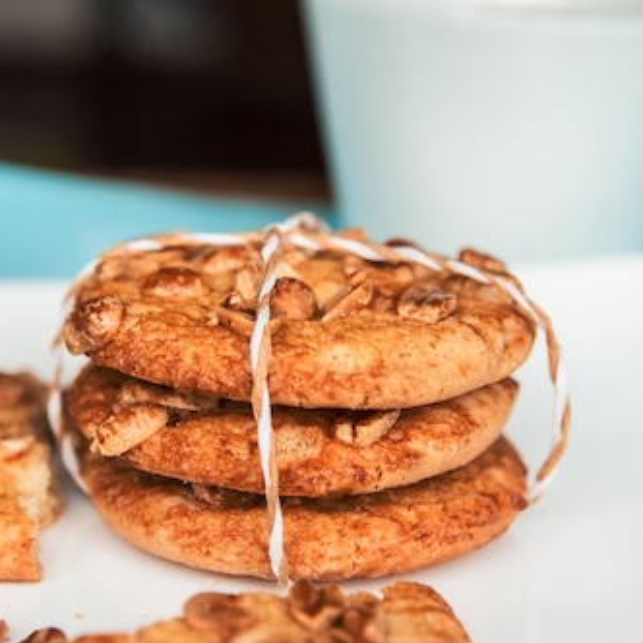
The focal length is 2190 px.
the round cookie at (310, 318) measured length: 2.7 inches
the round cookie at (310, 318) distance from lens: 12.9 inches
